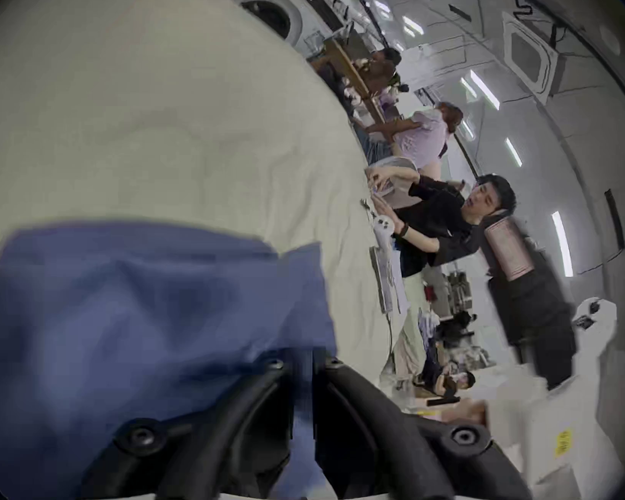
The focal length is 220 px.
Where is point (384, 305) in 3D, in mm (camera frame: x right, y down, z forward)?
(163, 124, 465)

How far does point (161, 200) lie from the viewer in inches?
4.59

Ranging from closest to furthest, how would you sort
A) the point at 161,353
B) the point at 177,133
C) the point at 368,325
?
the point at 161,353 → the point at 177,133 → the point at 368,325

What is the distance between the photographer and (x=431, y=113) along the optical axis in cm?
107.9

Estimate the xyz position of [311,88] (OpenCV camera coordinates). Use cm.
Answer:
(0.2, -51.2, 57.0)

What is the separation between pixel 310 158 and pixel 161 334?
1.113 ft

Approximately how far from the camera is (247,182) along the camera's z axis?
197mm

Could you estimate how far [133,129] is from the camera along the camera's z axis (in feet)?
0.34

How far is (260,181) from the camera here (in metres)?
0.21

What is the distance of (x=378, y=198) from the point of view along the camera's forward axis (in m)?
0.77

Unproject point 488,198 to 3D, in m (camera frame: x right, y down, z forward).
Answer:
(0.779, -0.230, 0.744)

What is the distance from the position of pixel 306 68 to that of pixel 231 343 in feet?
3.04

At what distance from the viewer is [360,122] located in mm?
1409

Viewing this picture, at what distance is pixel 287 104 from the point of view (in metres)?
0.35

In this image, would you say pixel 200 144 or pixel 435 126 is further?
pixel 435 126

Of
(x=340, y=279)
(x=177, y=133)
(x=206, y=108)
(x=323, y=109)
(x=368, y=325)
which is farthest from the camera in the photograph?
(x=323, y=109)

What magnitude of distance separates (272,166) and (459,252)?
1003mm

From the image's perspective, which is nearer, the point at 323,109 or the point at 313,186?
the point at 313,186

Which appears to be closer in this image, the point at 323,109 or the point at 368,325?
the point at 368,325

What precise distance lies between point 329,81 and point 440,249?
1789 mm

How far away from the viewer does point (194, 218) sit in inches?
5.37

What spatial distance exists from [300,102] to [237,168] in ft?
1.14

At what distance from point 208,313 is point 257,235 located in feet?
0.31
